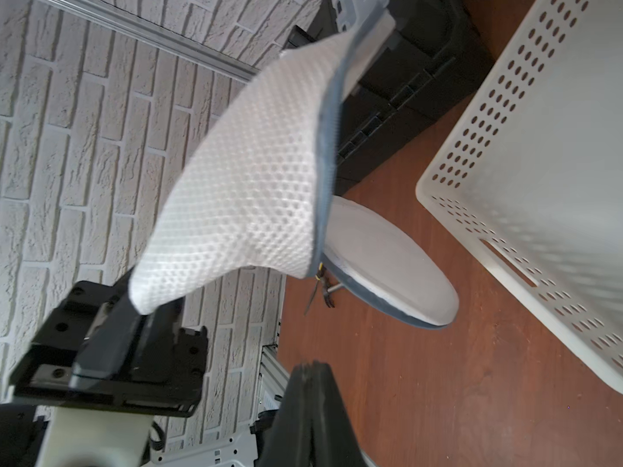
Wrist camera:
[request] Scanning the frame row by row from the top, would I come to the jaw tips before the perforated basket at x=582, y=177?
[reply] No.
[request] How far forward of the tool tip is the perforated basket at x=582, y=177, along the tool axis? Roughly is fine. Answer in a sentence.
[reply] Counting only the direction the gripper points, the perforated basket at x=582, y=177 is ahead of the jaw tips by 0.22 m.
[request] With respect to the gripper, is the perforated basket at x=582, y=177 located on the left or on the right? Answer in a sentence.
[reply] With respect to the fingers, the perforated basket at x=582, y=177 is located on the right.
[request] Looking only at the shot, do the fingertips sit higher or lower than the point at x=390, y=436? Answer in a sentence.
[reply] In the shot, the fingertips appear higher than the point at x=390, y=436.
